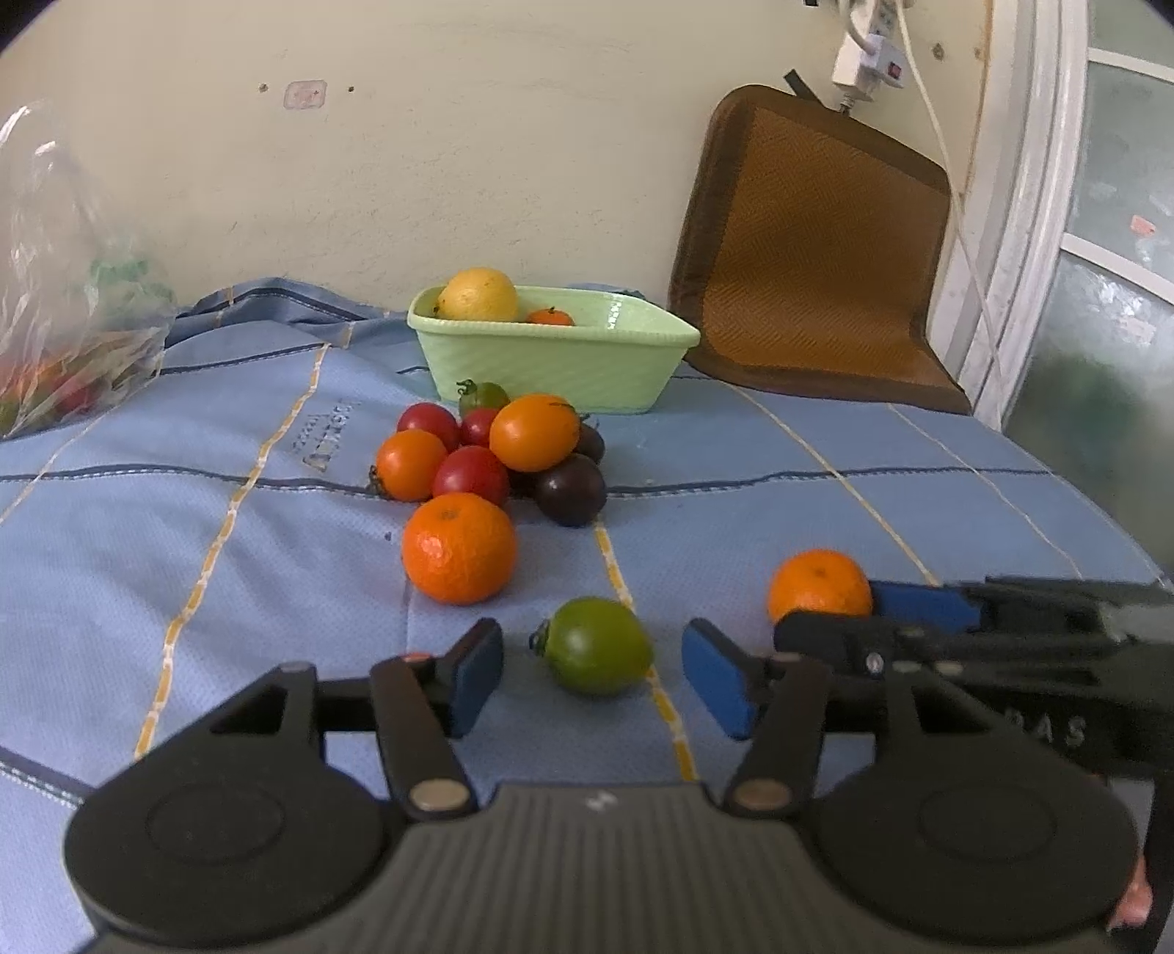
In three-dimensional space, how far apart are the green tomato near (596, 646) and the yellow fruit near (479, 295)?
A) 9.6 cm B) 29.1 cm C) 16.7 cm D) 5.6 cm
B) 29.1 cm

How much is the width of the green tomato near (596, 646)?
A) 1.0 cm B) 2.9 cm C) 1.7 cm
B) 2.9 cm

How long would a straight line from the green basket near (557, 366) to the blue cloth near (219, 587) be?
A) 2.7 cm B) 10.4 cm C) 5.3 cm D) 20.5 cm
D) 20.5 cm

In this picture, how far from the camera is the green basket near (557, 366)?
A) 29.6 cm B) 14.6 cm
A) 29.6 cm

Camera-wise, the brown mat near (815, 243) or the green tomato near (596, 646), which is closer?
A) the brown mat B) the green tomato
B) the green tomato

